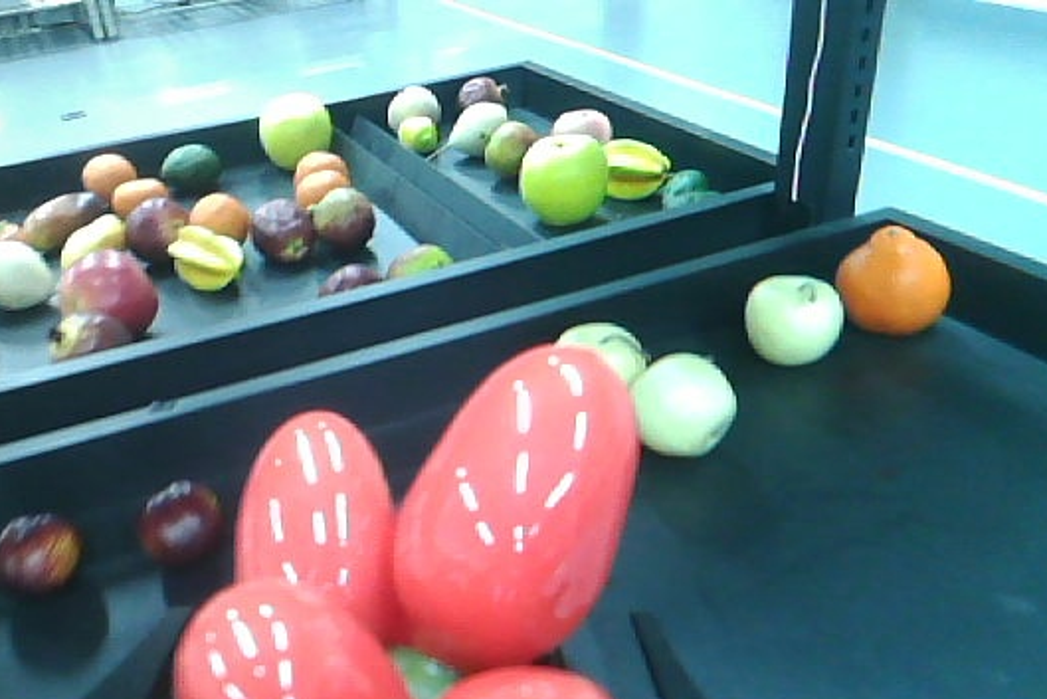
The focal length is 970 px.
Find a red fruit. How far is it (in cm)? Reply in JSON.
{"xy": [513, 509], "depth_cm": 10.8}
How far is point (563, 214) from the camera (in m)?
1.214
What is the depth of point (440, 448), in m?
0.125
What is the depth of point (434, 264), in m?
1.025
